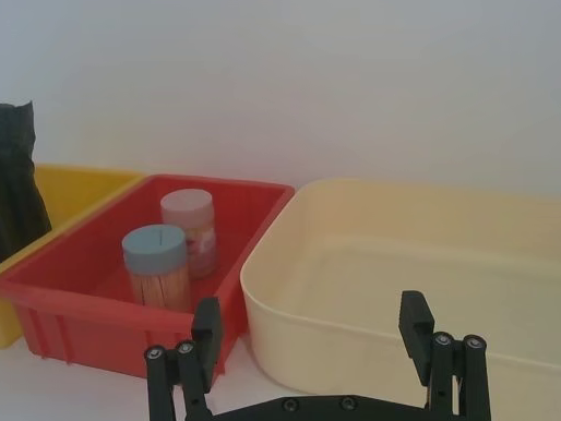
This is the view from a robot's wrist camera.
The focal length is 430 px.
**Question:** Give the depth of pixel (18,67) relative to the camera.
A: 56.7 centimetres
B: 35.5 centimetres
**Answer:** A

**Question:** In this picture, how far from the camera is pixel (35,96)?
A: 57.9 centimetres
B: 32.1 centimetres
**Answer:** A

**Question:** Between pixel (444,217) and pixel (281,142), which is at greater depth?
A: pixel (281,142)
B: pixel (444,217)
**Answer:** A

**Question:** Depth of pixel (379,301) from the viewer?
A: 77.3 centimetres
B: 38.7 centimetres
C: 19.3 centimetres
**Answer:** B

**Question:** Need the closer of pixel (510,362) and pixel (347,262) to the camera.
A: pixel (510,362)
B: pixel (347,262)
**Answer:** A

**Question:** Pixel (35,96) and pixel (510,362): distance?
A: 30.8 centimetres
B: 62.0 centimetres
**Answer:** B

